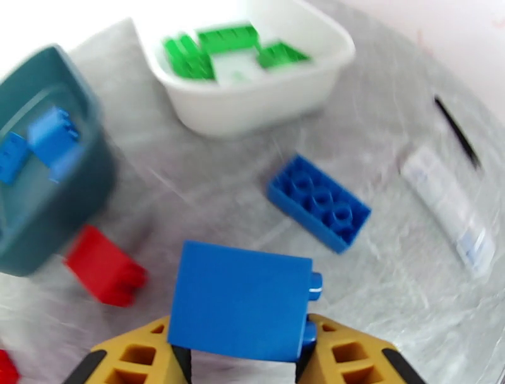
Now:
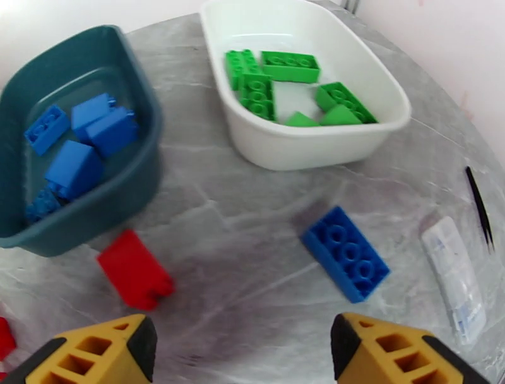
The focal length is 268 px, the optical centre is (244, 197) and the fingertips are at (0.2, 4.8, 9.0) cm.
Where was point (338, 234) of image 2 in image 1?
[303, 183]
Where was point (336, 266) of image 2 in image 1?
[311, 218]
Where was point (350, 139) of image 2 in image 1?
[295, 84]
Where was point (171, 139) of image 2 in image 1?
[124, 134]
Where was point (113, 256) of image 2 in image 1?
[81, 258]
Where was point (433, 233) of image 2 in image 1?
[413, 166]
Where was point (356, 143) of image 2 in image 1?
[304, 88]
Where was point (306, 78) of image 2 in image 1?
[245, 44]
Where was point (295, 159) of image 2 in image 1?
[242, 118]
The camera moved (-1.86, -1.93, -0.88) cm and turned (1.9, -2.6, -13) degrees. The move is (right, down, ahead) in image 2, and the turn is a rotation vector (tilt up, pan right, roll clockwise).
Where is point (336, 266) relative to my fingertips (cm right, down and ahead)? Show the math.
In image 1: (311, 218)
Lens distortion: too large to triangulate
Depth ~ 16.3 cm
Right of the camera ~ 6.0 cm
Down from the camera ~ 4.5 cm
Offset = (right, down, depth) - fingertips = (6.0, 4.5, 16.3) - (0.2, 4.8, 9.0) = (5.8, -0.3, 7.3) cm
Between the fingers? no
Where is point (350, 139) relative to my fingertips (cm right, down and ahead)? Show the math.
In image 1: (295, 84)
Lens distortion: too large to triangulate
Depth ~ 16.7 cm
Right of the camera ~ 7.2 cm
Down from the camera ~ -3.9 cm
Offset = (right, down, depth) - fingertips = (7.2, -3.9, 16.7) - (0.2, 4.8, 9.0) = (7.0, -8.7, 7.7) cm
Between the fingers? no
